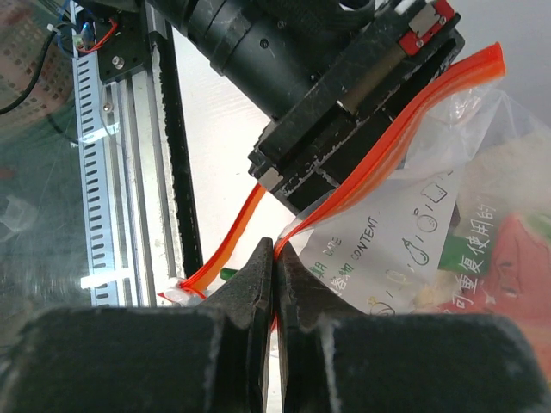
Please report the distance between the lens and the spot at column 250, row 17. (in centimetres)
12.9
The spot at column 473, row 302 and the spot at column 77, row 245: which one is nearer to the camera?
spot at column 473, row 302
Is the gap between the camera and the spot at column 130, row 394 smaller than 1.6 centimeters? Reply YES or NO.
NO
